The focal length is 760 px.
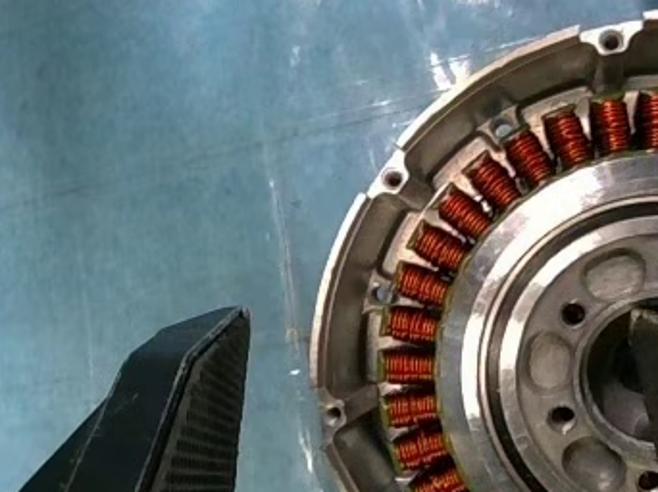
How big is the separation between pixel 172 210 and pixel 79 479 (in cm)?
10.3

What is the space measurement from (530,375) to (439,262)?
0.022 metres

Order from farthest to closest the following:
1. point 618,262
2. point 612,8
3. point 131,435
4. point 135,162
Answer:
point 135,162, point 612,8, point 618,262, point 131,435

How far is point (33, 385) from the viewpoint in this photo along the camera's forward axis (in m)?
0.170

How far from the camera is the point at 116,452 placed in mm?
66

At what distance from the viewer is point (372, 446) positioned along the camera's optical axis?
0.394 feet

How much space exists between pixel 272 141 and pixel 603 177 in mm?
70

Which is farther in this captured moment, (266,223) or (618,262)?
(266,223)

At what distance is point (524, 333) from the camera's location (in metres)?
0.112

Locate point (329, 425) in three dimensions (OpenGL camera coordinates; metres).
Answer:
(0.000, -0.028, -0.120)

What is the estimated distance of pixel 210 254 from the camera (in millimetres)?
159

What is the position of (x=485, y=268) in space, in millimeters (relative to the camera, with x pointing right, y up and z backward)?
(24, -3, -115)

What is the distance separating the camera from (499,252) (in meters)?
0.115

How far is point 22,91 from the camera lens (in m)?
0.176

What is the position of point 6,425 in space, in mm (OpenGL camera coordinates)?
(-72, -40, -172)

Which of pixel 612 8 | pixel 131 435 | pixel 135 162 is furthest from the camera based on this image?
pixel 135 162

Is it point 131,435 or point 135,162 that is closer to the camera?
point 131,435

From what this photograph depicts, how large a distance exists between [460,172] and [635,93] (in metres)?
0.029

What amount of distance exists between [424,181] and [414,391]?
0.033 m

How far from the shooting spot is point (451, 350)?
0.379 ft

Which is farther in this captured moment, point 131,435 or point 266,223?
point 266,223

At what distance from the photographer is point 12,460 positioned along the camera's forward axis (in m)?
0.170

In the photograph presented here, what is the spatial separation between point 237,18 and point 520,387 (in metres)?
0.097
